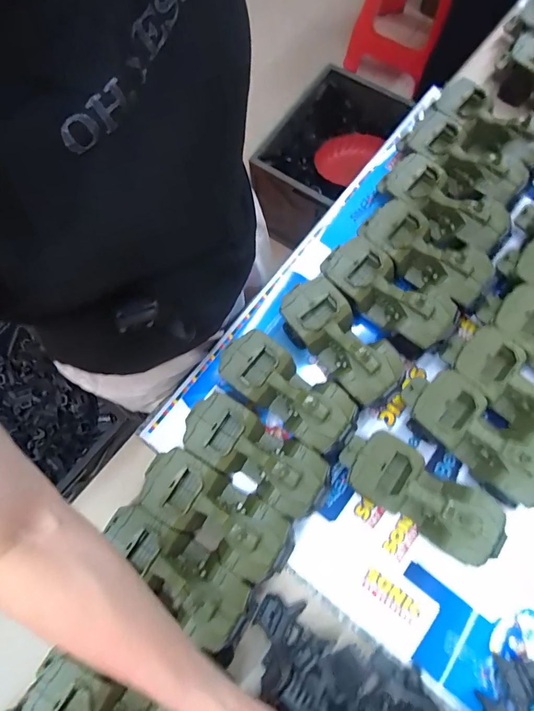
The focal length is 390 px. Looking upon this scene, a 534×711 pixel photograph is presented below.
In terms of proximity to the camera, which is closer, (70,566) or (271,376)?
(70,566)

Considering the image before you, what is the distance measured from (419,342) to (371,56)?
1517mm

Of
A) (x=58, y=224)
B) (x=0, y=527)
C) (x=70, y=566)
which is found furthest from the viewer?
(x=70, y=566)

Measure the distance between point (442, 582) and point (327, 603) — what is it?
0.466ft

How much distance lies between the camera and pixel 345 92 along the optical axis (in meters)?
1.225

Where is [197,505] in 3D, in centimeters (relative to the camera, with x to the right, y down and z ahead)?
(-8.0, 17.3, 45.5)

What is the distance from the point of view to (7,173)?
16.4cm

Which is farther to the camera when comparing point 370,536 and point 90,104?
point 370,536

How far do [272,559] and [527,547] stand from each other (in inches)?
12.42

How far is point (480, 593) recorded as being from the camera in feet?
1.551

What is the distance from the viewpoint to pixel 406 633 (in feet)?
1.538

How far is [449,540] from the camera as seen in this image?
17.03 inches

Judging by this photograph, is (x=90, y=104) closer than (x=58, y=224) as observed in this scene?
Yes

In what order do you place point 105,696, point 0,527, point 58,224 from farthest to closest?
point 105,696 > point 0,527 > point 58,224

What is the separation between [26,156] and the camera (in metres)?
0.166

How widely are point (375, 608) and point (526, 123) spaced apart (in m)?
0.678

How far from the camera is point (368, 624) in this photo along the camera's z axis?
472mm

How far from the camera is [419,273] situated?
563 millimetres

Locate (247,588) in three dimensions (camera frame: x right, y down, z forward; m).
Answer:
(-0.021, 0.254, 0.430)

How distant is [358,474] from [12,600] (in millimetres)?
336

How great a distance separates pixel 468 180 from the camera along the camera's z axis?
0.570 m

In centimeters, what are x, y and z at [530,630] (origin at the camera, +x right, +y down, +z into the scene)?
(30.8, 32.2, 46.2)

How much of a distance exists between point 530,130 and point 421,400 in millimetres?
425
